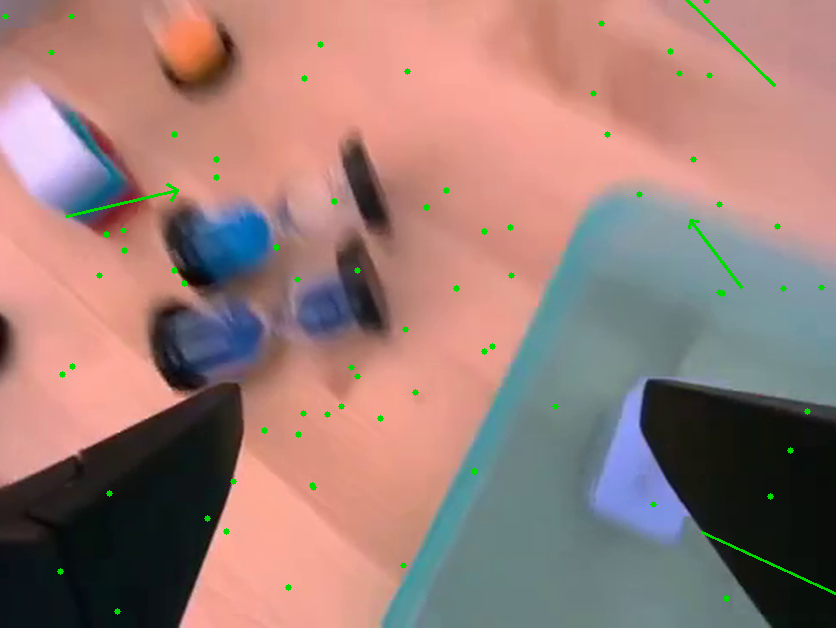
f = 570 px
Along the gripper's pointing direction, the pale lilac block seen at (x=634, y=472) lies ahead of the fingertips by 0.058 metres.
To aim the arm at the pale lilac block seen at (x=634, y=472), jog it 0.067 metres right and 0.058 metres down.
